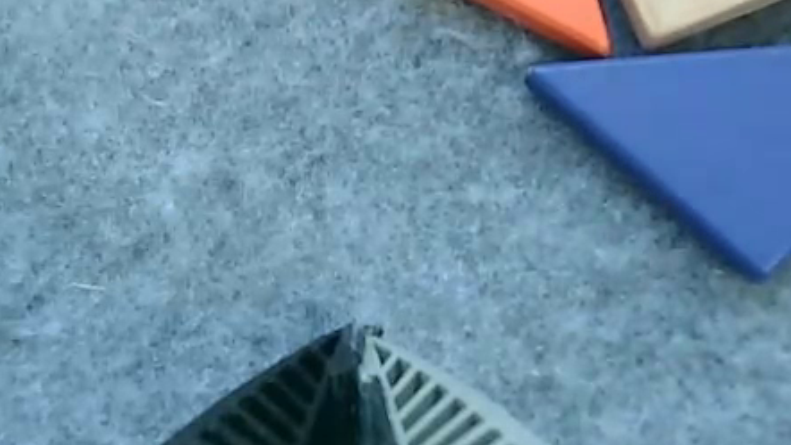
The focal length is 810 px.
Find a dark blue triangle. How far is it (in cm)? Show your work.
Pixel: (768, 145)
Edge pixels: (744, 49), (759, 277)
Apparent span = sqrt((759 - 744)**2 + (277 - 49)**2) = 228 px
Real span ~ 3.4 cm
Distance from the camera = focal length * real span / apparent span = 810 * 3.4 / 228 = 12.1 cm
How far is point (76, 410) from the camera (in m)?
0.144
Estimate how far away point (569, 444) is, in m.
0.130
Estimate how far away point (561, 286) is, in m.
0.132
